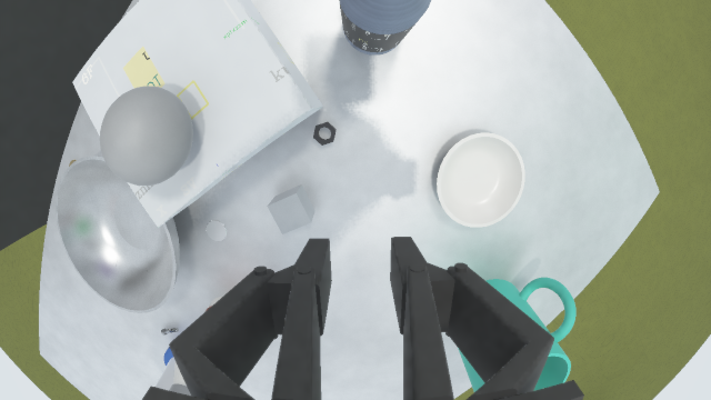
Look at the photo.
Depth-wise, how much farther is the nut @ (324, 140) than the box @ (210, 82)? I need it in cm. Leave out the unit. 7.1
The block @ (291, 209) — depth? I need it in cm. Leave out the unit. 23.7
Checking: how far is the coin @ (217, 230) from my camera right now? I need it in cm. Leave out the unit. 26.8
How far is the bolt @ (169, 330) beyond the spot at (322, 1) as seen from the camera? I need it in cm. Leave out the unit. 9.3
